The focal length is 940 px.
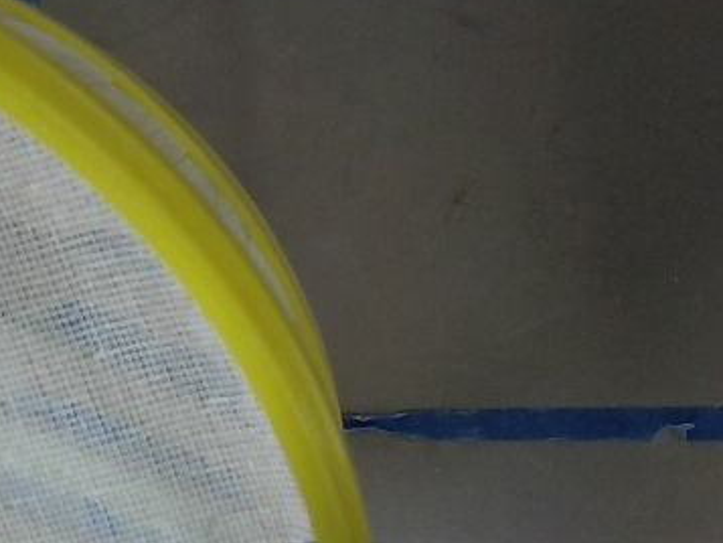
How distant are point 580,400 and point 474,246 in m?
0.05

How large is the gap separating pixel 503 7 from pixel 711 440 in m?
0.13

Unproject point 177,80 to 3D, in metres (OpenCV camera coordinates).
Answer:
(-0.054, -0.056, 0.274)

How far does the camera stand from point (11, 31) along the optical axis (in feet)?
0.41

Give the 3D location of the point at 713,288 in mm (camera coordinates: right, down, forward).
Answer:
(93, 5, 259)

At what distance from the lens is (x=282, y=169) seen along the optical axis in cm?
27.3

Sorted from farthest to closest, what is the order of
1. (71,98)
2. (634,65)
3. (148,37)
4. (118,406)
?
1. (148,37)
2. (634,65)
3. (118,406)
4. (71,98)

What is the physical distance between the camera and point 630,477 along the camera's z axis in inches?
10.77

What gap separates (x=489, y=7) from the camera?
0.25 meters

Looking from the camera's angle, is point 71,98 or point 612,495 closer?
point 71,98

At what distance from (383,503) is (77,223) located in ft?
0.56

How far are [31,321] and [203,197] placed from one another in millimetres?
44

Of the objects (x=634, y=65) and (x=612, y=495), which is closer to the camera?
(x=634, y=65)

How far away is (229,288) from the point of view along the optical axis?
12.5 centimetres

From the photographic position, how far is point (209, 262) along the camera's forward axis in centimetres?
12.4

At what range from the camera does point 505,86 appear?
258 mm

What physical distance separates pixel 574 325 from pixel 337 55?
0.10m

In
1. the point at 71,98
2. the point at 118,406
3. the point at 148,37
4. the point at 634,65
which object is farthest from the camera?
the point at 148,37

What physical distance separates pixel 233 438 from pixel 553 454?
14.5cm

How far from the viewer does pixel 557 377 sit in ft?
0.89

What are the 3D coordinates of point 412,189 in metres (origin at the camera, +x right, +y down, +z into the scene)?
(0.014, -0.023, 0.268)

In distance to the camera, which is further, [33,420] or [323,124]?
[323,124]

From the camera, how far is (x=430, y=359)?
0.909 ft
